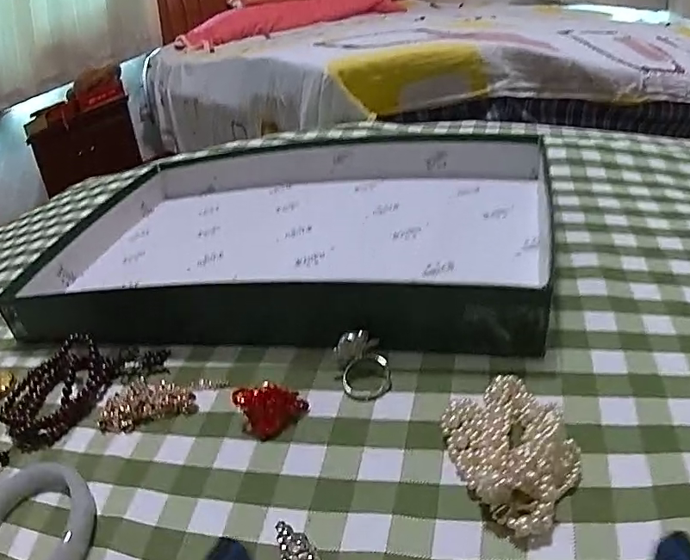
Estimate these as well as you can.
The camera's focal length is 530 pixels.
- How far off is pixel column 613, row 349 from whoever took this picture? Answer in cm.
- The camera is 20.2 cm from pixel column 613, row 349.
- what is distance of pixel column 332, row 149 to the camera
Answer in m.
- 0.406 m.
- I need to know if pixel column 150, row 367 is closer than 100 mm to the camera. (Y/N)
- N.
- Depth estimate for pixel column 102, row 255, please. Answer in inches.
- About 15.4 in from the camera.
